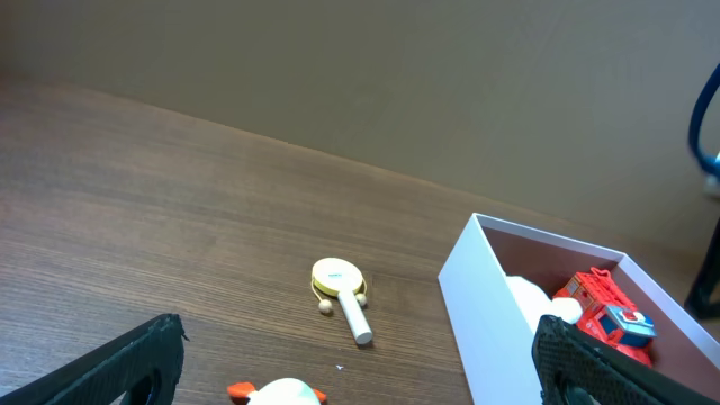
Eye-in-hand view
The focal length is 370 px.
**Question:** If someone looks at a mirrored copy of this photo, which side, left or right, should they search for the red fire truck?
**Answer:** Left.

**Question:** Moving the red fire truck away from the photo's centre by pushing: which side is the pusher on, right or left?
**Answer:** Left.

